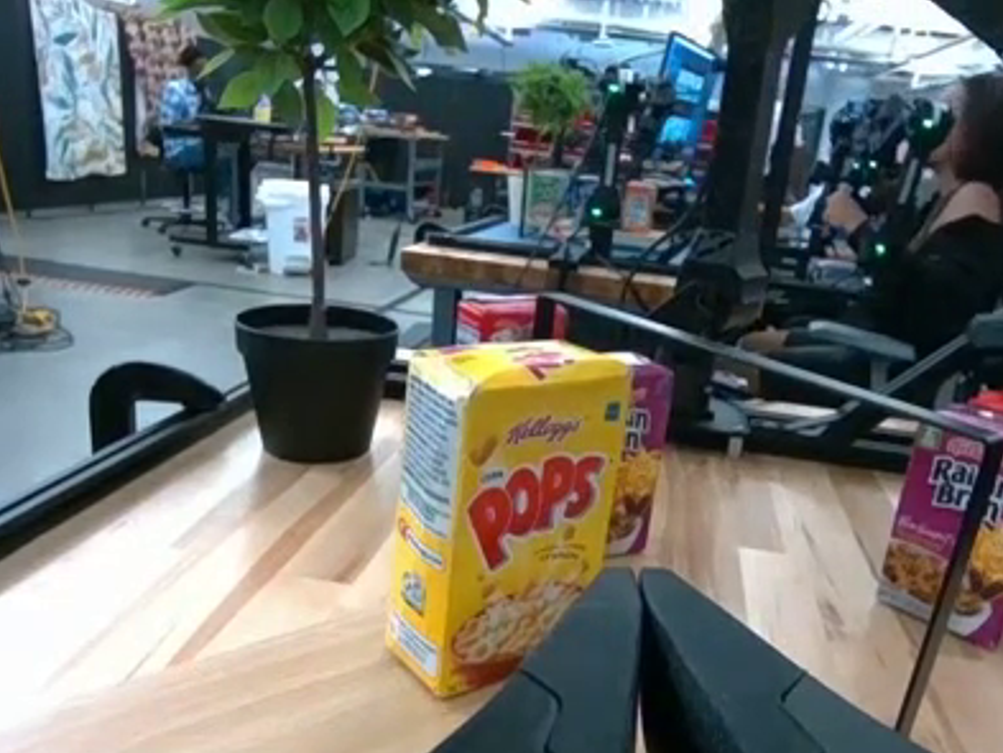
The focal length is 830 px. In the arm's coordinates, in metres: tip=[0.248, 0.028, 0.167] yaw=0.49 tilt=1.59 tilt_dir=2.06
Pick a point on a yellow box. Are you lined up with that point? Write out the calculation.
Yellow box: pixel (516, 407)
Going straight down, the gripper lands: below the image
Offset right in the image ≈ -0.027 m
Offset up in the image ≈ 0.182 m
Image right, in the arm's axes = (cos(yaw), sin(yaw)) = (cos(0.49), sin(0.49)) = (0.882, 0.471)
Image up, in the arm's axes = (-sin(yaw), cos(yaw)) = (-0.471, 0.882)
Move = offset right × image right + offset up × image up = -0.027 × (0.882, 0.471) + 0.182 × (-0.471, 0.882) = (-0.110, 0.148) m
New position = tip + move = (0.248, 0.028) + (-0.110, 0.148) = (0.138, 0.176) m
Length of the move = √((-0.110)² + 0.148²) = 0.184 m
Lined up (within 0.02 m)? 0.184 ≥ 0.02, so no
